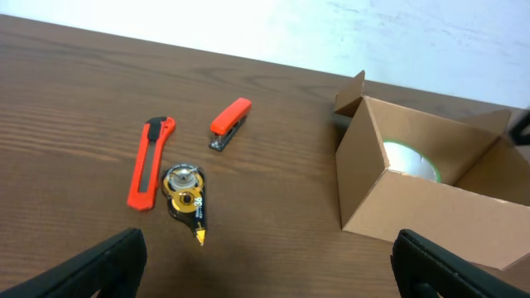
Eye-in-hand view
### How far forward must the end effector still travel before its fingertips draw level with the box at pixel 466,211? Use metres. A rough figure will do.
The along-axis distance from the fingertips to the box at pixel 466,211 works out to 0.12 metres.

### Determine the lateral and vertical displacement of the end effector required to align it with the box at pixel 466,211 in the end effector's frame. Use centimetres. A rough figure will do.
The in-plane displacement from the gripper axis to the box at pixel 466,211 amounts to 18 centimetres to the right and 9 centimetres down.

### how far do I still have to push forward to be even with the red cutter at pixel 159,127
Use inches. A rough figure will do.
The fingertips would draw level with the red cutter at pixel 159,127 after a forward move of 10 inches.

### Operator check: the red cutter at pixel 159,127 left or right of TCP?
To center on the red cutter at pixel 159,127, the arm must translate left.

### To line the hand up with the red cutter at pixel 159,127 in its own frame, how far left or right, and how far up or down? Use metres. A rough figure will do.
To line the gripper up with the red cutter at pixel 159,127 in its own frame, it should move 0.14 metres to the left and 0.05 metres down.

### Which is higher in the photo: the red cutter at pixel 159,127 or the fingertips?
In the photo, the red cutter at pixel 159,127 appears higher than the fingertips.

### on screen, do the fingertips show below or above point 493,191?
The fingertips appear below point 493,191 in the frame.

